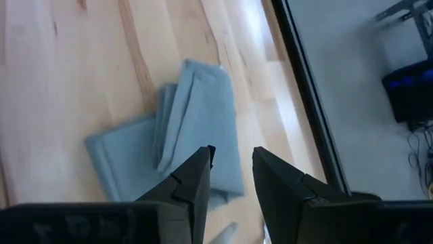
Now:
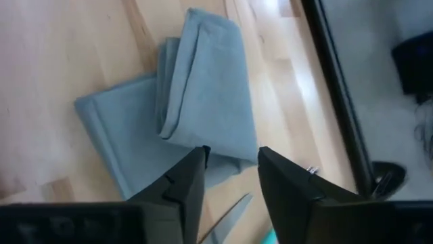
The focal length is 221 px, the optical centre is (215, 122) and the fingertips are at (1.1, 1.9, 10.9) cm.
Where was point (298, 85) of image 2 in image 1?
[282, 122]
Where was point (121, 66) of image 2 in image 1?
[126, 107]
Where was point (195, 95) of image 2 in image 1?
[188, 134]
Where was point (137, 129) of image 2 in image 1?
[136, 163]
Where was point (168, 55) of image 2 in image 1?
[166, 98]
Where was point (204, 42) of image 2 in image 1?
[198, 87]
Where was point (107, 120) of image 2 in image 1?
[111, 155]
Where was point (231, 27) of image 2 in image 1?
[220, 75]
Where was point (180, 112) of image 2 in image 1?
[174, 150]
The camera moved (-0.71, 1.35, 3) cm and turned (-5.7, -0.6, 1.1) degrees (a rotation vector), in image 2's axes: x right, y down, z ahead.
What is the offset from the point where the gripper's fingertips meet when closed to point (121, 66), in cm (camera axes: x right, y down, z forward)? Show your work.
Match in image 1: (126, 107)
Lens distortion: small
Corrected for the turn = (126, 107) rotated by (5.7, 0.6, -1.1) degrees = (127, 87)
Shift in y = 87 − 66 = 21 px
Pixels from centre = 87 − 122 = -35 px
Depth = (focal length × move down − pixels from centre × move ahead) / shift = (221 × 1.35 − (-35) × 3) / 21 = (298.35 − (-105)) / 21 = 403.35 / 21 = 19.2 cm
Right of the camera = (x − centre x) × depth / focal length = (121 − 215) × 19.2 / 221 = -8.2 cm
Down from the camera = (y − centre y) × depth / focal length = (66 − 122) × 19.2 / 221 = -4.9 cm
From the fingertips = (right, down, depth) − fingertips = (-8.2, -4.9, 19.2) − (1.1, 1.9, 10.9) = (-9.3, -6.8, 8.3) cm
Is that point where the fingertips would close? no
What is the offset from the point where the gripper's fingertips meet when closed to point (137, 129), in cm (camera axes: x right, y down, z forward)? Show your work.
Match in image 1: (136, 163)
Lens distortion: small
Corrected for the turn = (136, 163) rotated by (5.7, 0.6, -1.1) degrees = (140, 142)
Shift in y = 142 − 129 = 13 px
Pixels from centre = 142 − 122 = 20 px
Depth = (focal length × move down − pixels from centre × move ahead) / shift = (221 × 1.35 − 20 × 3) / 13 = (298.35 − 60) / 13 = 238.35 / 13 = 18.3 cm
Right of the camera = (x − centre x) × depth / focal length = (137 − 215) × 18.3 / 221 = -6.5 cm
Down from the camera = (y − centre y) × depth / focal length = (129 − 122) × 18.3 / 221 = 0.6 cm
From the fingertips = (right, down, depth) − fingertips = (-6.5, 0.6, 18.3) − (1.1, 1.9, 10.9) = (-7.6, -1.3, 7.4) cm
Is that point where the fingertips would close? no
